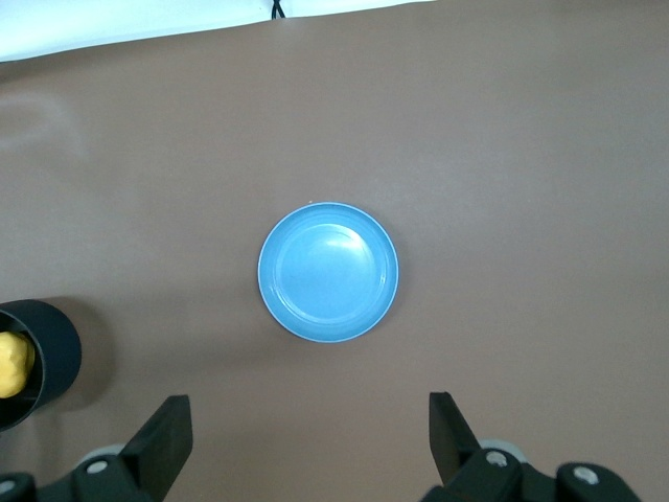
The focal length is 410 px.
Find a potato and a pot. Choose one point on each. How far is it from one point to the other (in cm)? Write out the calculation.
Potato: at (12, 364), depth ≈ 54.3 cm
Pot: at (47, 357), depth ≈ 53.4 cm
Gap in the image plane ≈ 5.6 cm
Depth gap = 54.3 − 53.4 = 0.9 cm
Distance = √(gap in the image plane² + depth gap²) = √(5.6² + 0.9²) = 5.7 cm
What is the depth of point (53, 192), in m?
0.597
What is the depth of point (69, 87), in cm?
58.8
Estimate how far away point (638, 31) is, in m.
0.559
